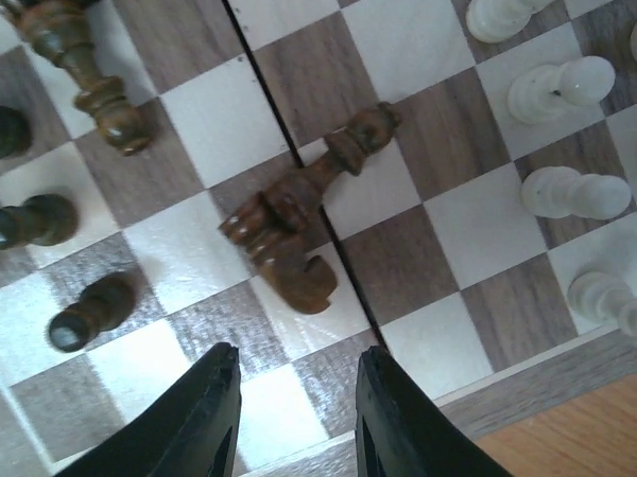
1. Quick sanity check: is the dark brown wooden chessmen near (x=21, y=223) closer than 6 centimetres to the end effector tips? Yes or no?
no
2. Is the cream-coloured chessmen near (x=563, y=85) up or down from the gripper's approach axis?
up
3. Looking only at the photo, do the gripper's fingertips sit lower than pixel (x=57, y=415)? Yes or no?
no
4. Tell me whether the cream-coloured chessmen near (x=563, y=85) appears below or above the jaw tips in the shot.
above
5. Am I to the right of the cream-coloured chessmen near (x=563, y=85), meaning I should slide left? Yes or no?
no
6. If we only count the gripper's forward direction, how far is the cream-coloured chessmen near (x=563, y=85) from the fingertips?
approximately 3.5 centimetres
